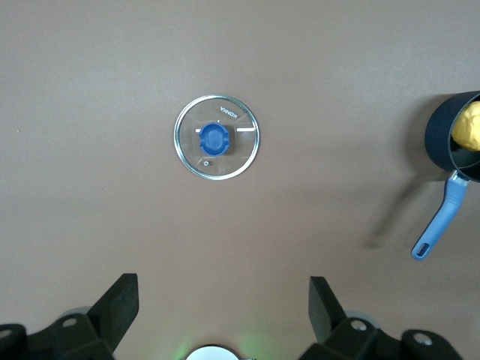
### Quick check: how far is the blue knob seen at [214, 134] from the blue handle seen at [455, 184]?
45cm.

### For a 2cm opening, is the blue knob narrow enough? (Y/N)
N.

